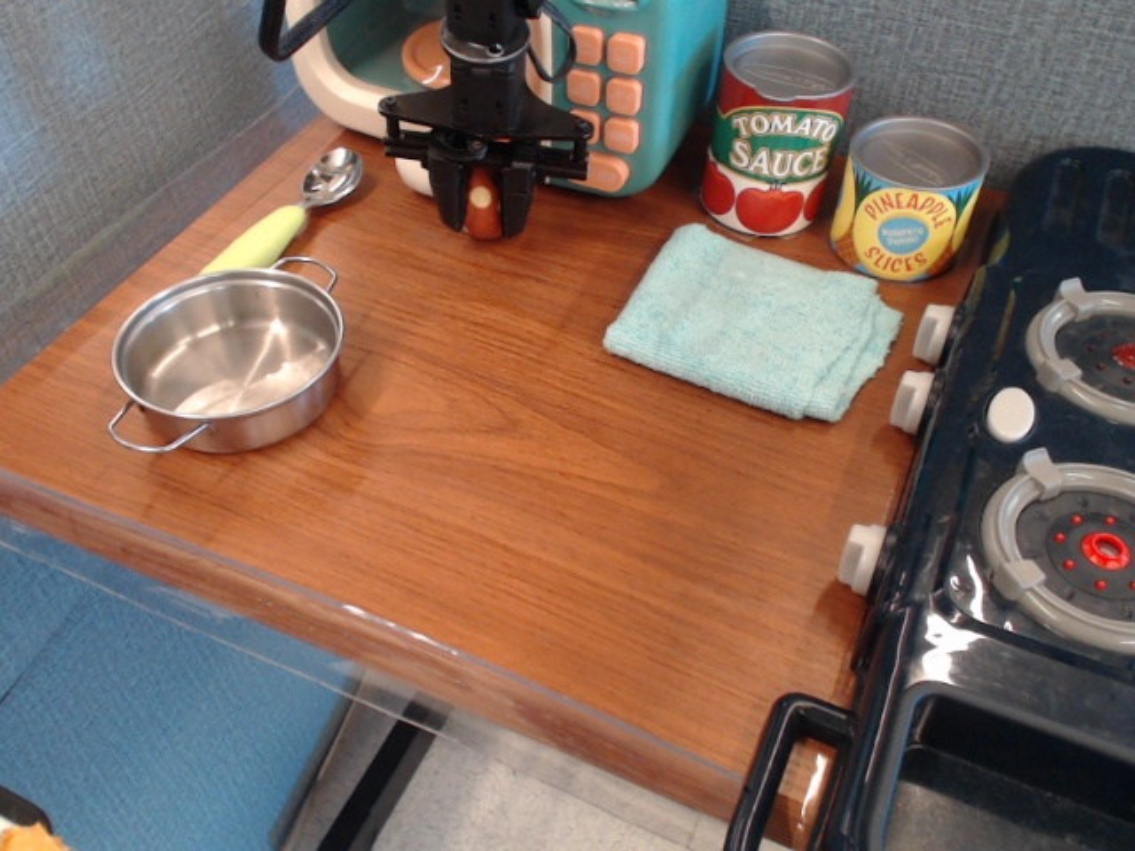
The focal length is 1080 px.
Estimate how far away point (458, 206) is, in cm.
54.2
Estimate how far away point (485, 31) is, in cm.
45.5
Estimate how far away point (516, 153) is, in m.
0.521
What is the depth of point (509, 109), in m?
0.489
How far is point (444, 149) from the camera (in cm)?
51.4
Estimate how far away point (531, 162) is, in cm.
51.3
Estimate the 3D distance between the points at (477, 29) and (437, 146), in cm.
7.3
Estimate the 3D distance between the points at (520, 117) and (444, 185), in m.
0.051
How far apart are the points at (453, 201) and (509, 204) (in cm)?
2.8
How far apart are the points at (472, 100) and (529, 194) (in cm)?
5.8
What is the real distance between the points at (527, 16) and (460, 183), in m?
0.106
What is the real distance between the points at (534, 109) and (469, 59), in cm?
5.9
